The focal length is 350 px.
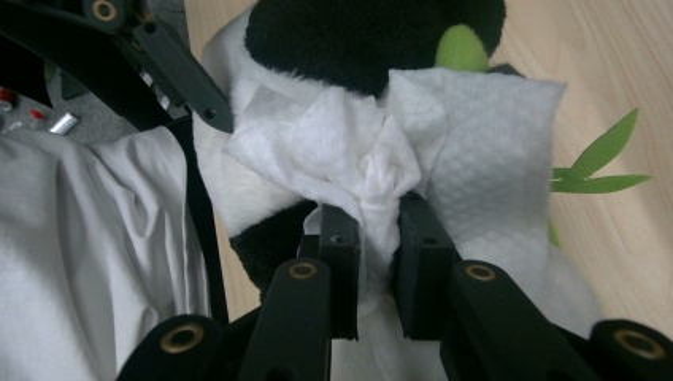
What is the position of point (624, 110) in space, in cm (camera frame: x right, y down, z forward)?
(16.6, -4.7, 19.5)

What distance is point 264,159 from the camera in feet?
0.341

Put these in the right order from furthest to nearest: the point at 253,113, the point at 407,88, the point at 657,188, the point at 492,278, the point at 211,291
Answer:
the point at 211,291 > the point at 657,188 > the point at 253,113 > the point at 407,88 > the point at 492,278

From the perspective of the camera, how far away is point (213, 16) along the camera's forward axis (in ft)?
0.902

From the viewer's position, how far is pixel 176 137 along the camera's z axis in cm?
36.2

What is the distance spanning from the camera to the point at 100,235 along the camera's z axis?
27.4cm

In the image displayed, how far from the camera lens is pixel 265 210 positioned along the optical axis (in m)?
0.127

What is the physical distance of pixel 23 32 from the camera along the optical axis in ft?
1.071

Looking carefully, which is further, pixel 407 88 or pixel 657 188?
pixel 657 188

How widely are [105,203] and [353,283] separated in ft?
0.976

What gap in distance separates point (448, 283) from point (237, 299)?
0.573ft

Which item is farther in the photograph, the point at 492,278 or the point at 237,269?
the point at 237,269

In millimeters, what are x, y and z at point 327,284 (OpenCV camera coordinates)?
(-1, 18, 66)

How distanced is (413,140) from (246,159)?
5.3 cm

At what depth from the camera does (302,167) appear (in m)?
0.089

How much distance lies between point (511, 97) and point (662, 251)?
0.542ft

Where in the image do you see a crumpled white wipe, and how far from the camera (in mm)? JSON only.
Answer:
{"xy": [373, 157], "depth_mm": 87}

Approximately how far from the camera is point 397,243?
89 millimetres
